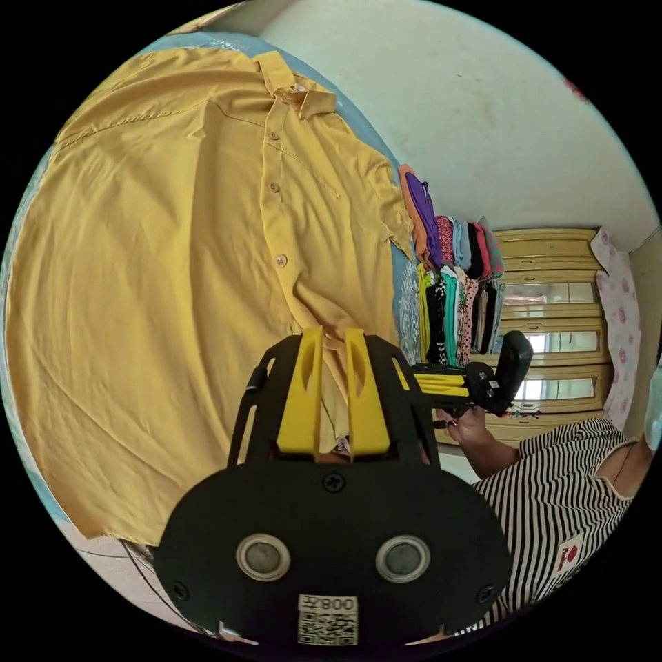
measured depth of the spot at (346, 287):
289 millimetres
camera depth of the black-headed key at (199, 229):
not in view
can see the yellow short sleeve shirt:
1
